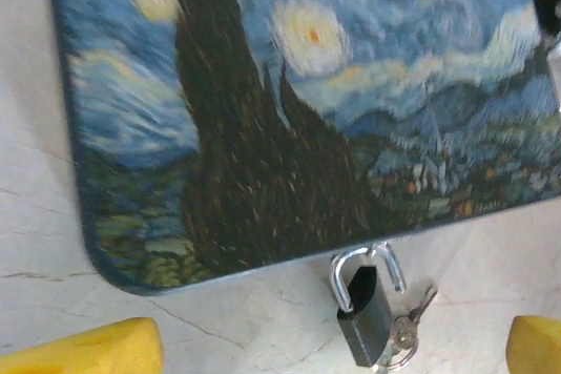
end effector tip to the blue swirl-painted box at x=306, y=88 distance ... 6 centimeters.
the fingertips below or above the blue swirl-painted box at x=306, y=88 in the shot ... Below.
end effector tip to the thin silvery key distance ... 13 centimeters.
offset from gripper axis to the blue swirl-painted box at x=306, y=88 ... 1 centimeter left; 5 centimeters up.
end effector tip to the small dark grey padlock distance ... 8 centimeters.
